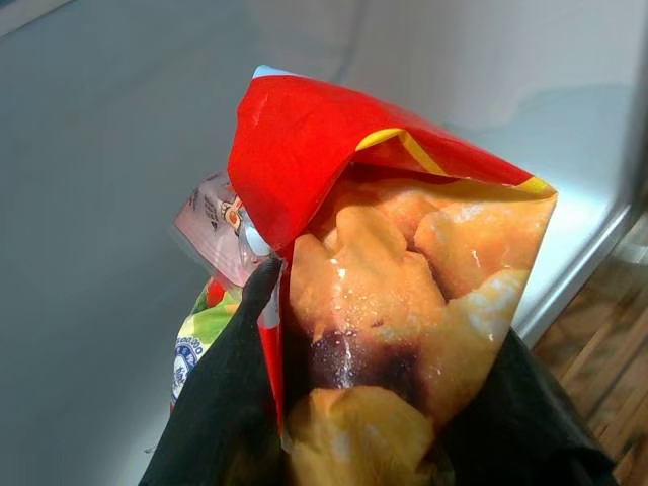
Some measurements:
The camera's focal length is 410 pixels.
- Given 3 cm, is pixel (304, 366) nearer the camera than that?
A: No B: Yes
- A: No
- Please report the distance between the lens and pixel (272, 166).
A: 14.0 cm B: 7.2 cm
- B: 7.2 cm
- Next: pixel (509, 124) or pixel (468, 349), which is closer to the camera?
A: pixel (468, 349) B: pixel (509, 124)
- A: pixel (468, 349)
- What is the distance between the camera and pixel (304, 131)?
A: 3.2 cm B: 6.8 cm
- B: 6.8 cm
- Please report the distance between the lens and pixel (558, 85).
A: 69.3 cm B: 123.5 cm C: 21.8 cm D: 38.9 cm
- C: 21.8 cm
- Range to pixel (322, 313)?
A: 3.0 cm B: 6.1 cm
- B: 6.1 cm
